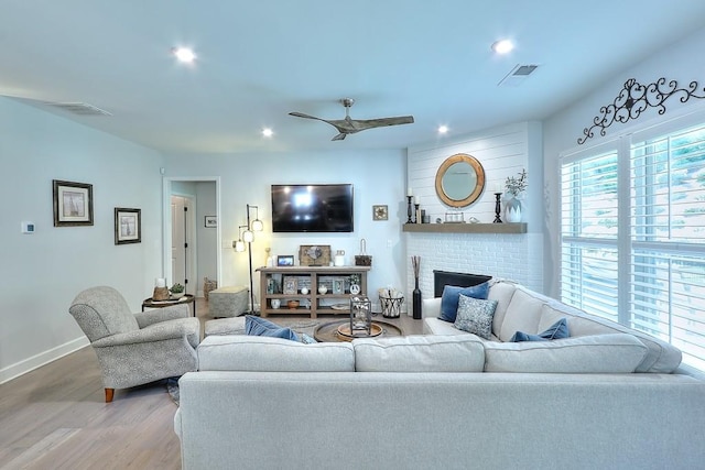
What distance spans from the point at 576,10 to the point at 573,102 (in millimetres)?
1822

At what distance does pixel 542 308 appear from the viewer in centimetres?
252

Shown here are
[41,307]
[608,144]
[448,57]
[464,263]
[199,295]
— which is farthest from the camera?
[199,295]

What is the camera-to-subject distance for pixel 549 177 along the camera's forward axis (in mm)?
3990

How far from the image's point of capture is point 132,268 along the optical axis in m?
4.90

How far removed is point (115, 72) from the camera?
2654 millimetres

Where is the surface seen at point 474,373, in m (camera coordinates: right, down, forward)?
(0.55, 0.63, 1.53)

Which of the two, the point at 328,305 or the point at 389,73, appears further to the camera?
the point at 328,305

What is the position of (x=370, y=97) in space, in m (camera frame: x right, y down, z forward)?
(0.17, -1.31, 3.22)

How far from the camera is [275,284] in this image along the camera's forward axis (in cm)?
544

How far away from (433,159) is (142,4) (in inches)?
156

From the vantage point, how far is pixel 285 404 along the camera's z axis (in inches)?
58.4

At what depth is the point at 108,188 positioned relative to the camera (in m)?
4.43

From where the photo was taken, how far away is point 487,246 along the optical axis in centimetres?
451

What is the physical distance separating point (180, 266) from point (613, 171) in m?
6.81

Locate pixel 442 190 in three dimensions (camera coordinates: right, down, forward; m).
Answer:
(1.32, -0.65, 4.98)

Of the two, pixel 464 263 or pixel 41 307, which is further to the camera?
pixel 464 263

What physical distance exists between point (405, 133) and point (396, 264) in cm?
210

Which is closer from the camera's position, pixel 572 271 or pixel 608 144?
pixel 608 144

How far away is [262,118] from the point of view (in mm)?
3826

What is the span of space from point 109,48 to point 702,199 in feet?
13.2

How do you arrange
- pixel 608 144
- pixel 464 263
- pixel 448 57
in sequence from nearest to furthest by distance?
1. pixel 448 57
2. pixel 608 144
3. pixel 464 263

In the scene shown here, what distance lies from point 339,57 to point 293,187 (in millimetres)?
3137
